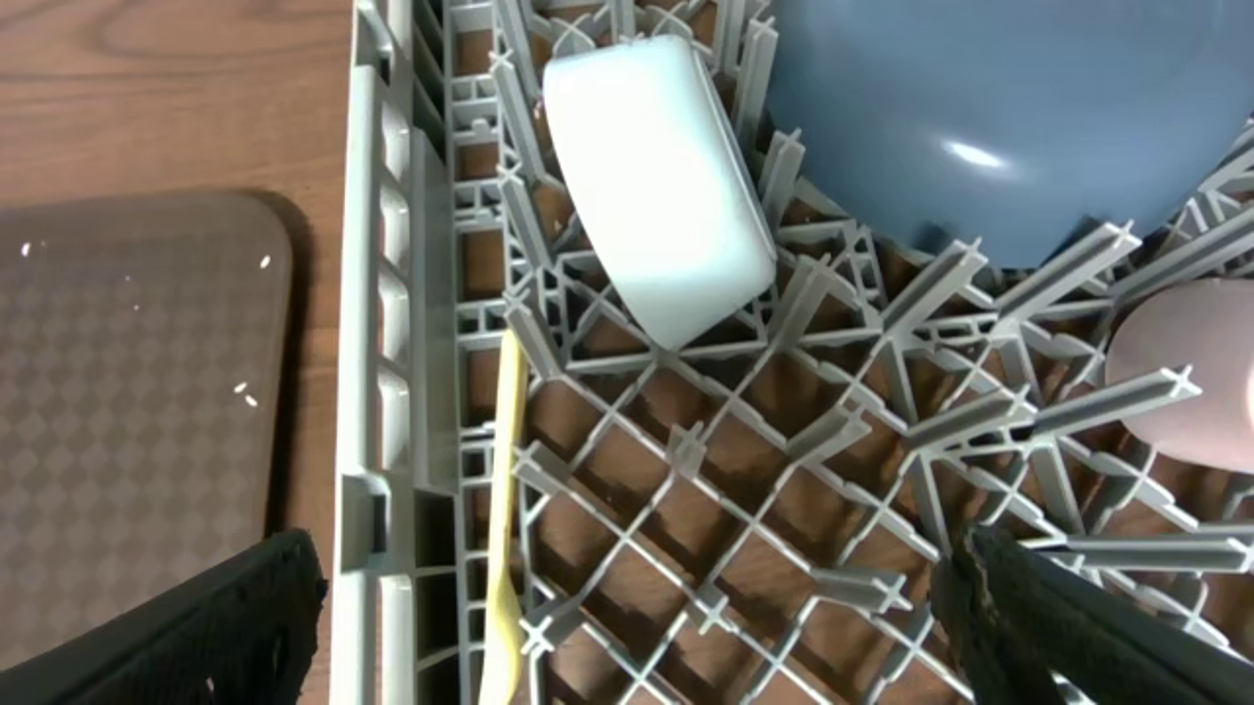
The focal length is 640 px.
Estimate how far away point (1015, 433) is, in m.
0.274
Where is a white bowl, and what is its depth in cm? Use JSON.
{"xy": [657, 187], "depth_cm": 19.5}
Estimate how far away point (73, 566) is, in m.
0.290
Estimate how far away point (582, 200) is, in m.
0.192
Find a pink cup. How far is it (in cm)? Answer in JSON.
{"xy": [1188, 326], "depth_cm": 24.0}
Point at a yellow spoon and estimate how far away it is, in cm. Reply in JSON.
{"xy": [506, 512], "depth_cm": 25.7}
